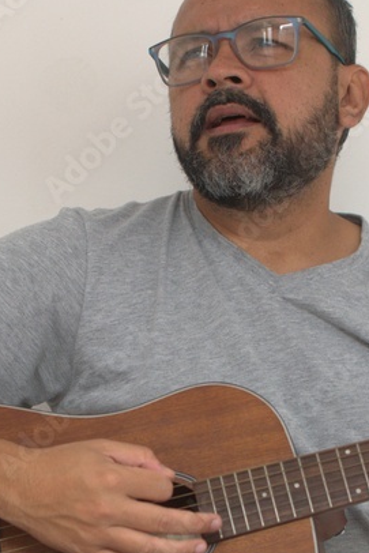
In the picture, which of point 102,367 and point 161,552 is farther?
point 102,367

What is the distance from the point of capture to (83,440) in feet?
4.12

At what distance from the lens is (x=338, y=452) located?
1.22 m

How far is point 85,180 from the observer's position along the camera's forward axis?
1.95 meters

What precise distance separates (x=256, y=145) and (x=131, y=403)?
1.40 ft

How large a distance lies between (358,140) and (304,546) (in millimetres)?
1006

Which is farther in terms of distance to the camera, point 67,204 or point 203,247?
point 67,204

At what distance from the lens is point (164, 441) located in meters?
1.25

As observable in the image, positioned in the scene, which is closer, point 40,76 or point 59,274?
point 59,274

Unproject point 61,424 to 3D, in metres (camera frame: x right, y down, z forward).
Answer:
(-0.14, 0.17, 1.29)

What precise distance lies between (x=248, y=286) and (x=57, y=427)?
0.36 metres

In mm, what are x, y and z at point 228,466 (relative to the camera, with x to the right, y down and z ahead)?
(48, 208, 1217)

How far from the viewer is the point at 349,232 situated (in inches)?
65.7

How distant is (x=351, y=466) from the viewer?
3.97 feet

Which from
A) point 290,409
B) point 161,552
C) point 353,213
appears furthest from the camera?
point 353,213

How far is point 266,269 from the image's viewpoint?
5.04ft

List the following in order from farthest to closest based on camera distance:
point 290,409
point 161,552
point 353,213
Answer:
point 353,213
point 290,409
point 161,552

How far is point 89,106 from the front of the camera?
1983 millimetres

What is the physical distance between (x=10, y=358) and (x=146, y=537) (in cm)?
38

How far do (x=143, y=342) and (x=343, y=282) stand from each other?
0.97 ft

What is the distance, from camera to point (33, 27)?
2.01 meters

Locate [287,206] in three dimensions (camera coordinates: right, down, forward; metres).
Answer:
(0.15, -0.10, 1.62)

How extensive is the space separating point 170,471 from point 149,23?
3.51ft
